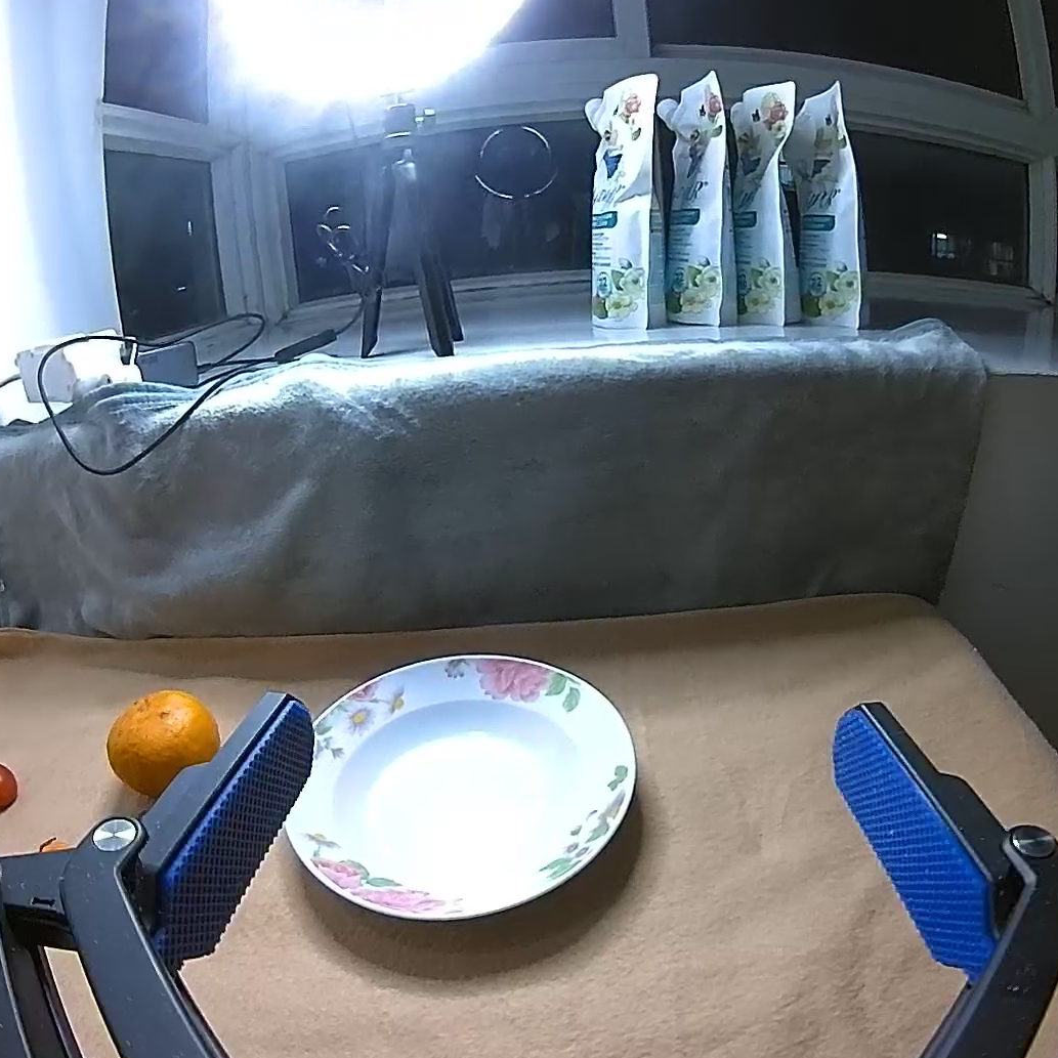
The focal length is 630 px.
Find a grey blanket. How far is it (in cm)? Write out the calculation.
Location: (664, 475)
Opposite edges: (473, 355), (488, 622)
Size in pixels = sqrt((488 - 473)^2 + (622 - 355)^2) = 267 px
True size: about 17.5 cm
Depth = focal length * true size / size in pixels = 630 * 17.5 / 267 = 41.3 cm
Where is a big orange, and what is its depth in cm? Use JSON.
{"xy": [163, 734], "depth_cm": 28.6}
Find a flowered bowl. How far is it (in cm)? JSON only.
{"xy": [464, 785], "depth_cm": 31.5}
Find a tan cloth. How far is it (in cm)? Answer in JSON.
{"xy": [680, 1030], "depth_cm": 18.3}
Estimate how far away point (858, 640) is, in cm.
38.7
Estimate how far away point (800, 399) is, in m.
0.364
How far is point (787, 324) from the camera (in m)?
0.513
